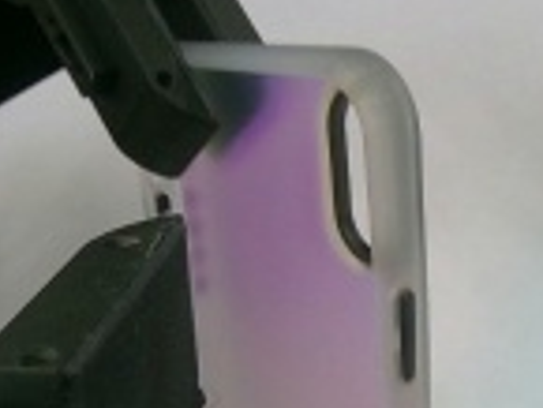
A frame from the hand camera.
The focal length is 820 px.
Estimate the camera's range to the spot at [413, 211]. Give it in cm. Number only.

12.0

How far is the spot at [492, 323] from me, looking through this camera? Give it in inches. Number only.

11.0

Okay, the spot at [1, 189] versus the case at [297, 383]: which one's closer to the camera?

case at [297, 383]

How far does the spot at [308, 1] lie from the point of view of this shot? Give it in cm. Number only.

48.1

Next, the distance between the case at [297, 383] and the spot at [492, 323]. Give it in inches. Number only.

5.8

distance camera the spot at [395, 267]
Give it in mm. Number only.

121

